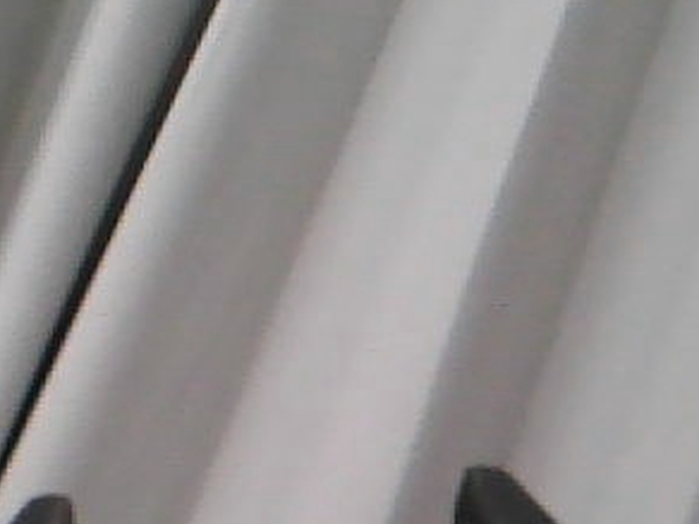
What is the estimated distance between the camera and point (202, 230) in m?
0.65

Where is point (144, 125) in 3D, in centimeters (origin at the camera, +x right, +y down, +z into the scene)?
(-11.5, -7.7, 65.7)

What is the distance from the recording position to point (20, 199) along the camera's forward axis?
0.67 m

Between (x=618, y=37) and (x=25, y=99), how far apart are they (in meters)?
0.34

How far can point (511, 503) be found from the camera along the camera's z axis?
0.11m

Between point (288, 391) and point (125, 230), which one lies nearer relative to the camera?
point (125, 230)

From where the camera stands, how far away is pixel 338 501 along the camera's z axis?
667 millimetres

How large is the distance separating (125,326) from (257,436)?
0.350 ft

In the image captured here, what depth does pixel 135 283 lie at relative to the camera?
0.64 metres

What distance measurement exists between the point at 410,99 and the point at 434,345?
0.14 metres

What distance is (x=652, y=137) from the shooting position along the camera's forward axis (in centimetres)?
67.2

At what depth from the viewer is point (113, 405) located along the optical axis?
0.66 m

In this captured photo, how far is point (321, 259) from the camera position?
0.68 meters

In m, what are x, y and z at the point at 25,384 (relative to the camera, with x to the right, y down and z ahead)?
(-0.186, 0.070, 0.666)

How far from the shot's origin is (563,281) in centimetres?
68.3

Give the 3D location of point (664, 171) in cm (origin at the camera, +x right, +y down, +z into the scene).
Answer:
(17.3, -5.0, 66.8)

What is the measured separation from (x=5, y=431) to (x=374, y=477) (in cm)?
21.4

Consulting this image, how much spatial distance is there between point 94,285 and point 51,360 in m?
0.06

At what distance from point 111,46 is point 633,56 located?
28.8cm

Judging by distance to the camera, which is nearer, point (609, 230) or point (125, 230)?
point (125, 230)

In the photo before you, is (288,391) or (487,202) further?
(288,391)
